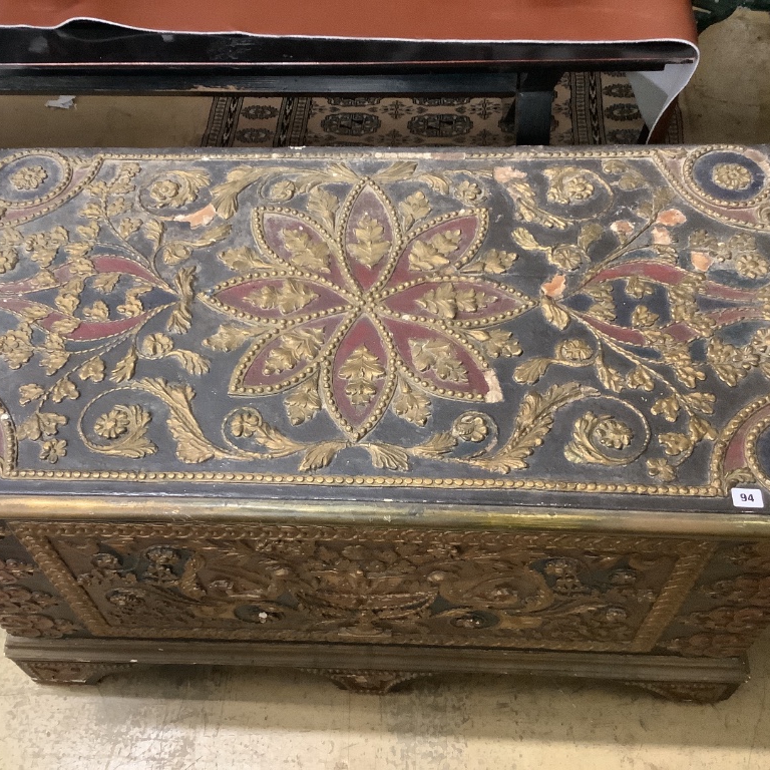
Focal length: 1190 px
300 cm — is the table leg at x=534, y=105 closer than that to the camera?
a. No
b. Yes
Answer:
b. Yes
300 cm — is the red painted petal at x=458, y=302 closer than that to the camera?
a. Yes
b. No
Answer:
a. Yes
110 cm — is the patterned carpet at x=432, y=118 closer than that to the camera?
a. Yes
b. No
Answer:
b. No
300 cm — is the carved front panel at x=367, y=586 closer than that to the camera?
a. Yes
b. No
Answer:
a. Yes
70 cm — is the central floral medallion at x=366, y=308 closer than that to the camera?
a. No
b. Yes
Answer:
a. No
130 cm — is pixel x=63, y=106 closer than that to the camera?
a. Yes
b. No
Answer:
b. No
